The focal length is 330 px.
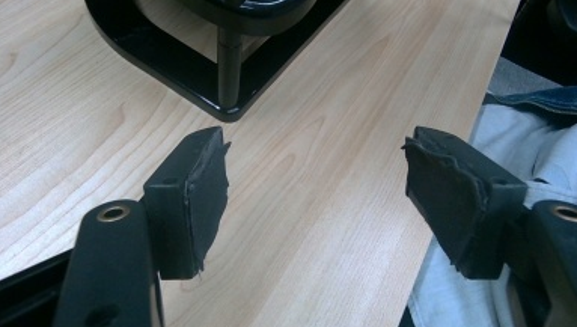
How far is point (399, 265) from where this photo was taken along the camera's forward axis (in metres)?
0.24

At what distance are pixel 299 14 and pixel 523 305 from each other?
0.618ft

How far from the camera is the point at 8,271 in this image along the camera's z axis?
191mm

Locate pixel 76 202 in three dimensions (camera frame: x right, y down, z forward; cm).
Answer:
(-13.9, 2.6, 21.5)

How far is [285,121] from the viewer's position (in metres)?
0.28

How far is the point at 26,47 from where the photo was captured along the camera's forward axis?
10.37 inches

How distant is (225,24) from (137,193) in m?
0.13

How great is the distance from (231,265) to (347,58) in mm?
229

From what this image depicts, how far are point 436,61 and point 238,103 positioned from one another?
0.23 m

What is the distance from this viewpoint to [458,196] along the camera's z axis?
3.13 inches

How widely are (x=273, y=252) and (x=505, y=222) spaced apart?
0.556 feet

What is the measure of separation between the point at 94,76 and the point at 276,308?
227 mm

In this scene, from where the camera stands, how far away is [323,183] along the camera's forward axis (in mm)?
257

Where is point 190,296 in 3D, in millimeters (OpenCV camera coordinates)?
(-60, 81, 203)

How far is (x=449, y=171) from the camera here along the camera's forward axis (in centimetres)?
8.2

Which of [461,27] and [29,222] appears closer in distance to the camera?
[29,222]

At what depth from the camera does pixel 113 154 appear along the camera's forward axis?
0.23 meters

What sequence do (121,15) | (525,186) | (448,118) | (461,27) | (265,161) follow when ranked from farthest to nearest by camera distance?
(461,27) → (448,118) → (121,15) → (265,161) → (525,186)

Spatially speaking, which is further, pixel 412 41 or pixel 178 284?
pixel 412 41

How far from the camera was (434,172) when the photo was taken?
9.0 centimetres

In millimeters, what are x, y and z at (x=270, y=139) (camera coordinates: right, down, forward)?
(-15, -20, 266)

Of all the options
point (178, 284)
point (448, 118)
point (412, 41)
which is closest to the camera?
point (178, 284)

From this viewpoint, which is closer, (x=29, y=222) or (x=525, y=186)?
(x=525, y=186)
